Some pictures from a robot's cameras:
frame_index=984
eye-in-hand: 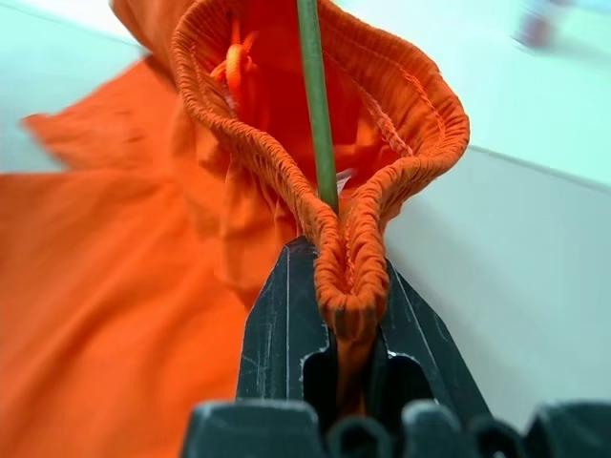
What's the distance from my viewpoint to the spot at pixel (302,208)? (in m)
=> Approx. 0.079m
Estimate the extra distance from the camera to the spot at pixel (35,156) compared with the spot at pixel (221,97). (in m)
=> Approx. 0.121m
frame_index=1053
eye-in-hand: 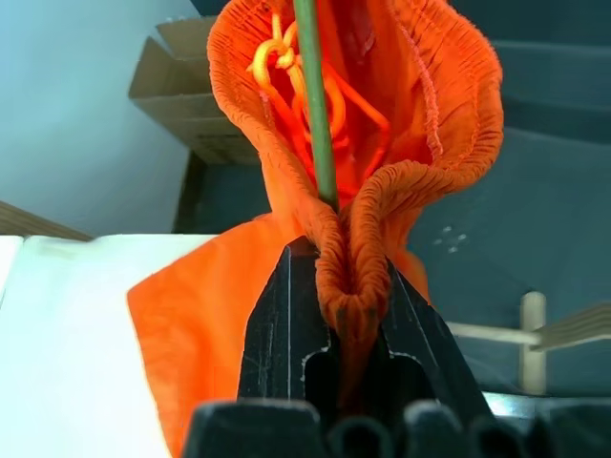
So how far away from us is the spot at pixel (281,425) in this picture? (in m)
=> Approx. 0.047m
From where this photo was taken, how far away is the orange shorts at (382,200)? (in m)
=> Approx. 0.073m
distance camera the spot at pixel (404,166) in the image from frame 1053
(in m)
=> Approx. 0.076m
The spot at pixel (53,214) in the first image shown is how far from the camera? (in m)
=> Approx. 0.220m
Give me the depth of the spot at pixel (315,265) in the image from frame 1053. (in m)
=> Approx. 0.071m
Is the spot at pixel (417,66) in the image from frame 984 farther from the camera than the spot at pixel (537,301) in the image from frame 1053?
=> Nope
